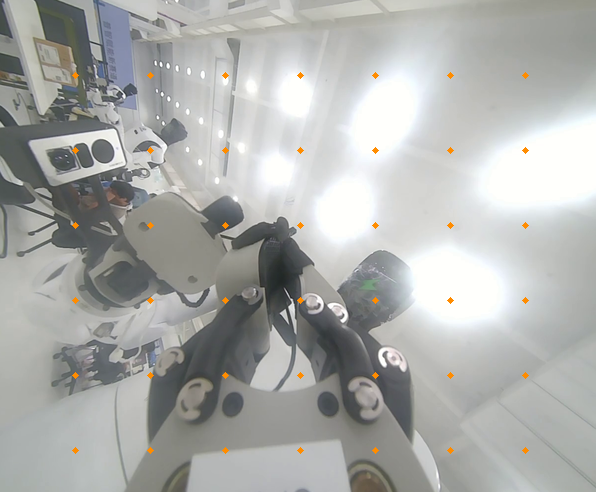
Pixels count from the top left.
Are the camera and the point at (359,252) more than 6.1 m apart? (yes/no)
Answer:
no
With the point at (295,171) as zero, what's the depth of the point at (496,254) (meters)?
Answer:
-1.41 m
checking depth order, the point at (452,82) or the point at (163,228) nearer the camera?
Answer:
the point at (163,228)
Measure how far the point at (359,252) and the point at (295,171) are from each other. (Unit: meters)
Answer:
1.58 m
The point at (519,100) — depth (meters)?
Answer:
1.80 m
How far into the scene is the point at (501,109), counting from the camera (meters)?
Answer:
1.87 m
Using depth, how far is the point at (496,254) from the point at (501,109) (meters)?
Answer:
1.19 m
